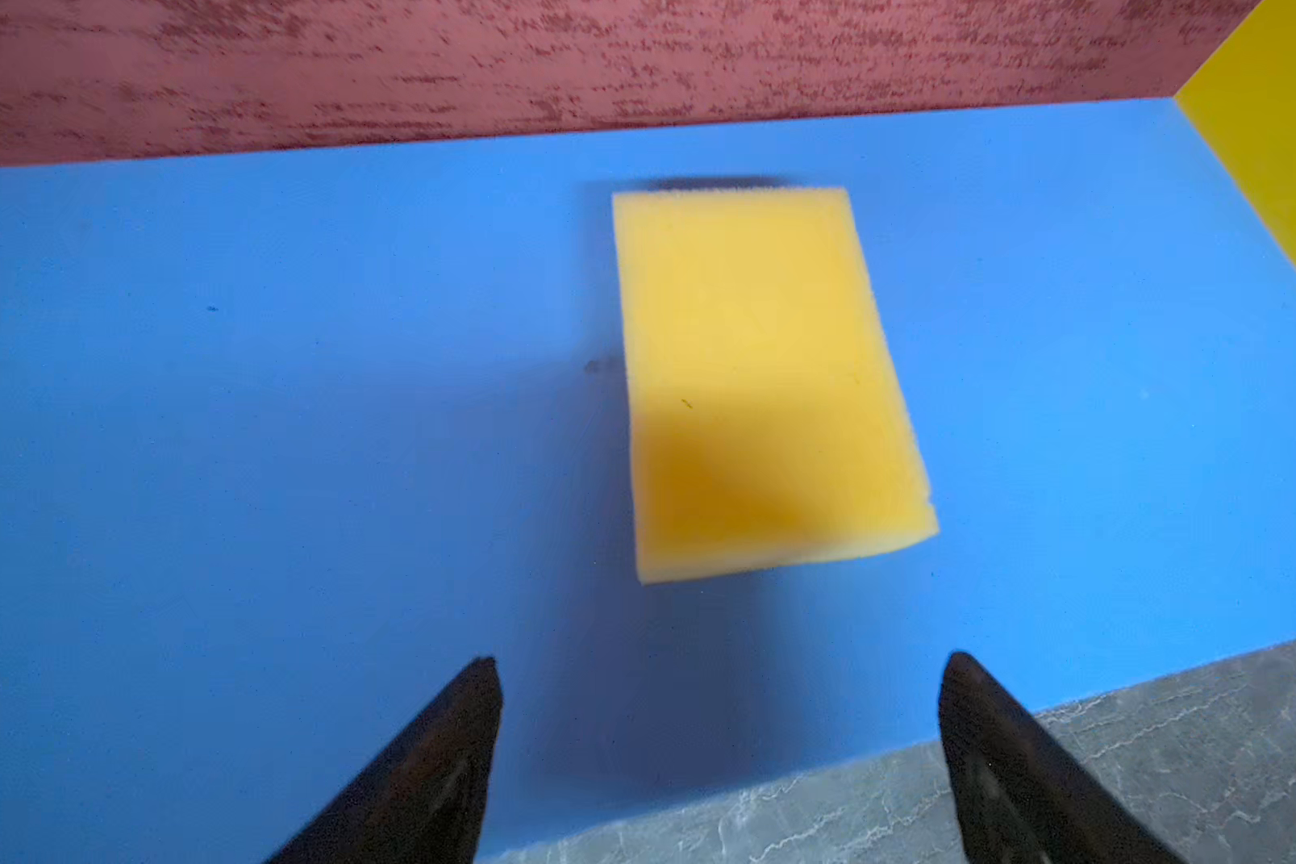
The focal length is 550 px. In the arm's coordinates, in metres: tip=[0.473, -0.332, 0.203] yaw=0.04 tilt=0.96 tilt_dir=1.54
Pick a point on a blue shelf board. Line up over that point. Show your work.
Blue shelf board: pixel (285, 398)
Where the gripper would land: (695, 690)
Gap right in the picture ≈ -0.116 m
Gap up in the picture ≈ 0.069 m
Picture right, in the arm's axes = (cos(yaw), sin(yaw)) = (cos(0.04), sin(0.04)) = (0.999, 0.040)
Picture up, in the arm's axes = (-sin(yaw), cos(yaw)) = (-0.040, 0.999)
Move = gap right × picture right + gap up × picture up = -0.116 × (0.999, 0.040) + 0.069 × (-0.040, 0.999) = (-0.119, 0.064) m
Goal = tip + move = (0.473, -0.332) + (-0.119, 0.064) = (0.354, -0.268) m
Distance to move = √((-0.119)² + 0.064²) = 0.135 m
Lined up to begin with (within 0.02 m)? 0.135 ≥ 0.02, so no
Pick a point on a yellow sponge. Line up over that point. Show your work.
Yellow sponge: pixel (767, 383)
Where the gripper would land: (695, 690)
Gap right in the picture ≈ 0.016 m
Gap up in the picture ≈ 0.065 m
Picture right, in the arm's axes = (cos(yaw), sin(yaw)) = (cos(0.04), sin(0.04)) = (0.999, 0.040)
Picture up, in the arm's axes = (-sin(yaw), cos(yaw)) = (-0.040, 0.999)
Move = gap right × picture right + gap up × picture up = 0.016 × (0.999, 0.040) + 0.065 × (-0.040, 0.999) = (0.013, 0.066) m
Goal = tip + move = (0.473, -0.332) + (0.013, 0.066) = (0.486, -0.266) m
Distance to move = √(0.013² + 0.066²) = 0.067 m
Lined up to begin with (within 0.02 m)? 0.067 ≥ 0.02, so no
